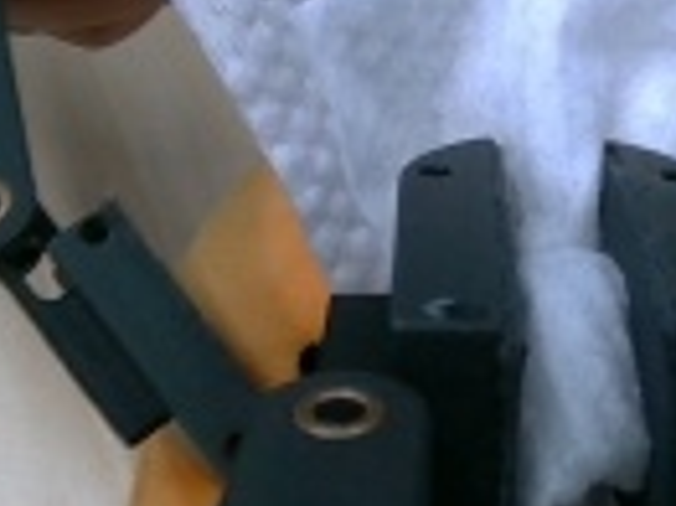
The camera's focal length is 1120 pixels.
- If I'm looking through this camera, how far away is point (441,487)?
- Depth: 0.078 m.
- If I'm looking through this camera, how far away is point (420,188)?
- Depth: 0.094 m.
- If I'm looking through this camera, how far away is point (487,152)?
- Depth: 0.102 m.
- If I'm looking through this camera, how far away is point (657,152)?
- Depth: 0.110 m.
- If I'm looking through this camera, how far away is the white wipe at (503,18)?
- Depth: 0.119 m.
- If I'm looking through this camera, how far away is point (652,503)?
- Depth: 0.080 m.
